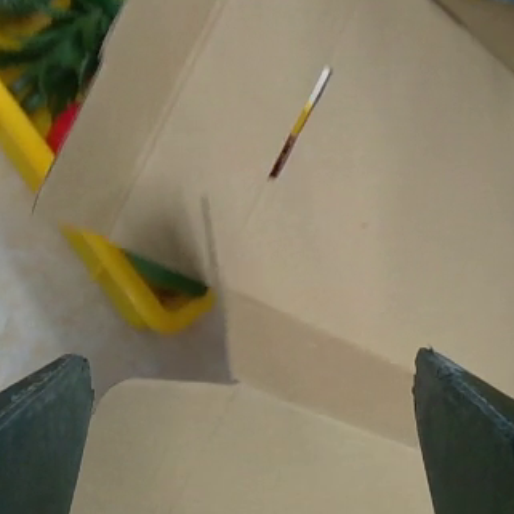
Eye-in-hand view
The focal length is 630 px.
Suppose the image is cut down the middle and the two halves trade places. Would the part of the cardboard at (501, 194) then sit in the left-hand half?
yes
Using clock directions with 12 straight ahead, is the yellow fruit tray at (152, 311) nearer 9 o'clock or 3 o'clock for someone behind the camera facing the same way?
9 o'clock
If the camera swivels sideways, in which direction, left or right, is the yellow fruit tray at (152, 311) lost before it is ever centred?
right
